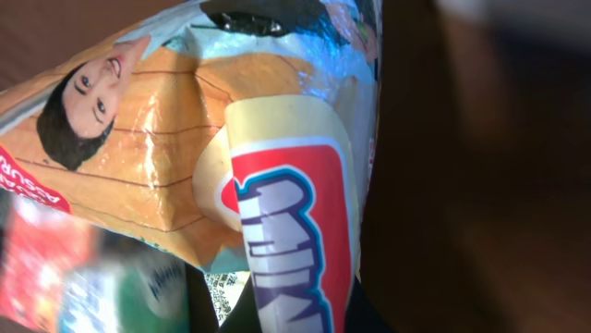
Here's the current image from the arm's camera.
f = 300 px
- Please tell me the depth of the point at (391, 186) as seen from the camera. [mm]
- Close to 127 mm.
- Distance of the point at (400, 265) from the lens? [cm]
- 13 cm.
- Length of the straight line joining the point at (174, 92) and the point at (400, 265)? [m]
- roughly 0.11 m
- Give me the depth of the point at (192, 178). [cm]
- The depth is 7 cm.
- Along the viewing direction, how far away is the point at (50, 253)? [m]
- Roughly 0.13 m.
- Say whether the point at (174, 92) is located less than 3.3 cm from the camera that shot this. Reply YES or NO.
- NO
